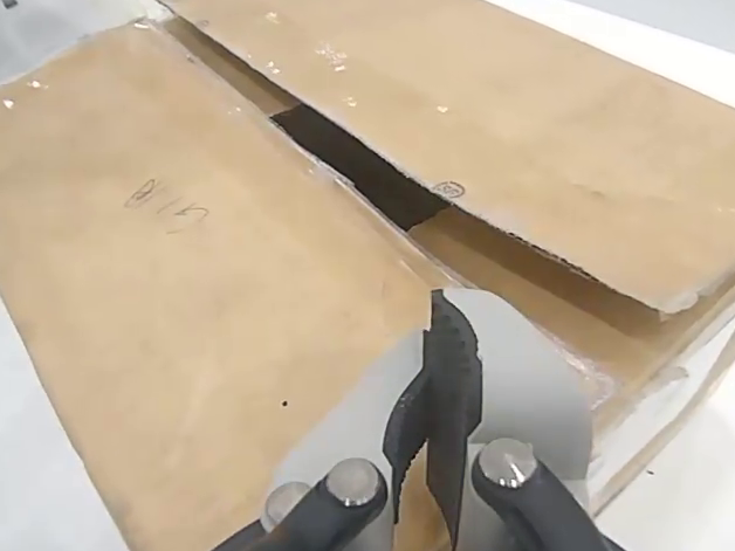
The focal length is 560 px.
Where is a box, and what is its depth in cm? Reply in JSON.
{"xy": [217, 207], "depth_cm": 19.5}
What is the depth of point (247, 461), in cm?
14.2
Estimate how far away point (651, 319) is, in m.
0.163
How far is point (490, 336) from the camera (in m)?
0.109
